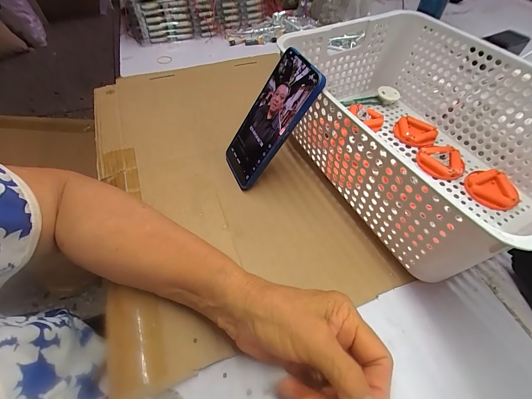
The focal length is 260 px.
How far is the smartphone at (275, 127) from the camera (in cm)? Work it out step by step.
Opposite edges: (309, 62), (232, 172)
Actual size across the line of sight ≈ 16.7 cm
Size in pixels = √((309 − 232)² + (172 − 62)²) = 134 px
Depth = focal length × actual size ÷ size in pixels = 260 × 16.7 ÷ 134 = 32.4 cm
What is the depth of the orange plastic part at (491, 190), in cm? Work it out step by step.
Opposite edges: (465, 190), (517, 190)
Actual size across the line of sight ≈ 6.9 cm
Size in pixels = 517 − 465 = 52 px
Depth = focal length × actual size ÷ size in pixels = 260 × 6.9 ÷ 52 = 34.5 cm
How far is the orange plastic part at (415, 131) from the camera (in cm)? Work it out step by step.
Opposite edges: (394, 125), (434, 141)
Actual size across the line of sight ≈ 6.9 cm
Size in pixels = √((434 − 394)² + (141 − 125)²) = 43 px
Depth = focal length × actual size ÷ size in pixels = 260 × 6.9 ÷ 43 = 41.7 cm
